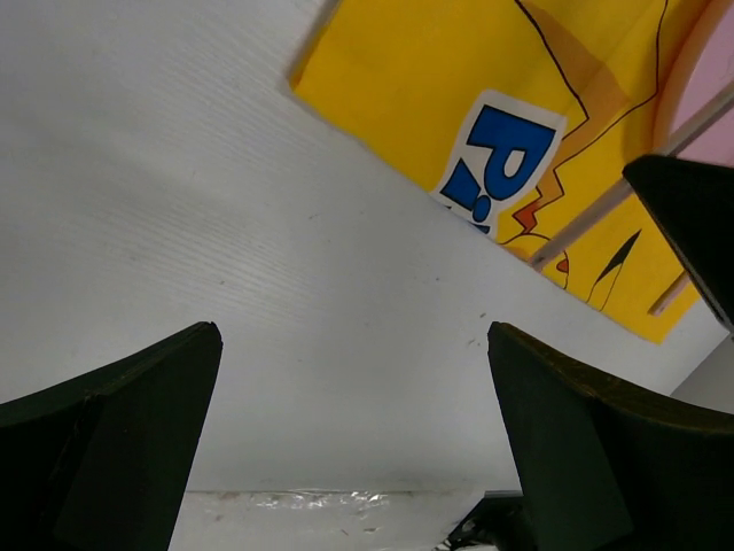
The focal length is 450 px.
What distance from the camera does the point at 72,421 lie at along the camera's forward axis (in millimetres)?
75

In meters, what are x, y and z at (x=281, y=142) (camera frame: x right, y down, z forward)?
(-0.041, -0.064, 0.208)

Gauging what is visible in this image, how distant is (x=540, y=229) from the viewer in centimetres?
32.8

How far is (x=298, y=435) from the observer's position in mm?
335

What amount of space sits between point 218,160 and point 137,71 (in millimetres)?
45

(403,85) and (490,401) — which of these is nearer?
(403,85)

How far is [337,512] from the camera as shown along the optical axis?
42.1 cm

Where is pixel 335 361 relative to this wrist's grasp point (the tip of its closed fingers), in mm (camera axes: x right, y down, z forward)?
(-18, 38, 158)

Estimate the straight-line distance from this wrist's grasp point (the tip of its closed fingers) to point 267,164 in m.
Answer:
0.103

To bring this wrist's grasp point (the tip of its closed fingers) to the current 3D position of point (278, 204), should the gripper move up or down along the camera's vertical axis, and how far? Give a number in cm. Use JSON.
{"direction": "up", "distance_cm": 5.5}

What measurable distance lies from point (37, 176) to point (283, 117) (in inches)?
3.95

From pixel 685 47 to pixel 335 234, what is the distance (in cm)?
25.4

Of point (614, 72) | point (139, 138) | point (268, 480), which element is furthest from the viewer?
point (268, 480)

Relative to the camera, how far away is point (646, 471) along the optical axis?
0.066m

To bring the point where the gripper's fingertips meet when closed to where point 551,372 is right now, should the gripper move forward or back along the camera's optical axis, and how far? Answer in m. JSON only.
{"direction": "back", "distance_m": 0.050}

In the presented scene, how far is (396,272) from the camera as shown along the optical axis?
0.946 feet

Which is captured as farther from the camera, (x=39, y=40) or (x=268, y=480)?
(x=268, y=480)

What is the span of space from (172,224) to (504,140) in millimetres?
190

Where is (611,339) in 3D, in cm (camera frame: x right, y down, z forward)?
(27.0, 6.4, 49.8)

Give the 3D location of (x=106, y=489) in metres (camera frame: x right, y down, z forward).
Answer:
(-0.051, 0.040, 0.085)

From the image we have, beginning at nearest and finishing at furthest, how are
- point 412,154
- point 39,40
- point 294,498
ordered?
point 39,40 < point 412,154 < point 294,498

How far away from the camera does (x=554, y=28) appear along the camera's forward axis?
239 mm

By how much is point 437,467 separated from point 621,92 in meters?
0.378

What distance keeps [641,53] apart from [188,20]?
267mm

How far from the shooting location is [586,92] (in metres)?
0.274

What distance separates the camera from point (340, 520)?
43.1 cm

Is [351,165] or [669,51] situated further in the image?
[669,51]
